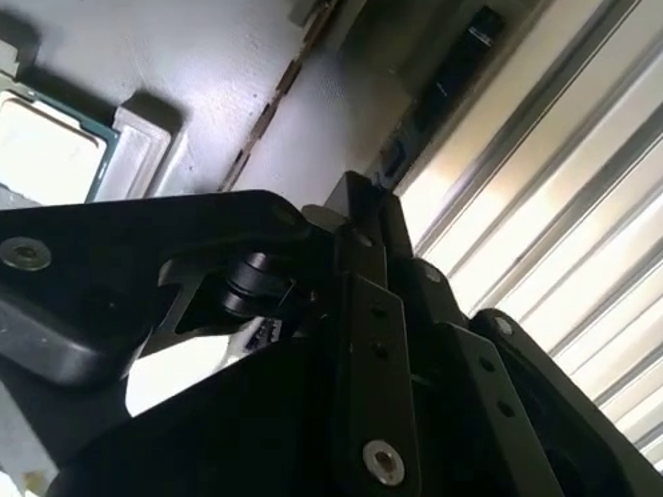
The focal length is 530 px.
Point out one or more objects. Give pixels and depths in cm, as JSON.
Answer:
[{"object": "ram", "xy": [452, 65], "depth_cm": 14.5}]

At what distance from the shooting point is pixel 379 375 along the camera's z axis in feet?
0.253

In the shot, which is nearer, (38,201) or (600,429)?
(600,429)

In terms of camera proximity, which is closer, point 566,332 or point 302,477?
point 302,477

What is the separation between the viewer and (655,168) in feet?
0.591

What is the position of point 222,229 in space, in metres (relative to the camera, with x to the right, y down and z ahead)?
(-0.020, -0.004, 0.097)

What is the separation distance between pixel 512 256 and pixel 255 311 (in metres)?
0.123

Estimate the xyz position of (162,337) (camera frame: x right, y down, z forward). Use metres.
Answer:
(-0.029, 0.015, 0.093)

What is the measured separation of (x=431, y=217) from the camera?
7.54 inches

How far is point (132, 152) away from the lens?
163mm

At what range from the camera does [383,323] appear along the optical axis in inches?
3.51

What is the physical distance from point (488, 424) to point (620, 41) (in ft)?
0.458

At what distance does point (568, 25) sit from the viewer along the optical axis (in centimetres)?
15.6

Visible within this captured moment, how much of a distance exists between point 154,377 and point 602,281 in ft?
0.626

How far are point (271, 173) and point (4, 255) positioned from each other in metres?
0.107

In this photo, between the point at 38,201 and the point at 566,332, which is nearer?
the point at 38,201

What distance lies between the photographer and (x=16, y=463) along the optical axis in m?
0.066

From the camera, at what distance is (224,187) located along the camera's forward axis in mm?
176
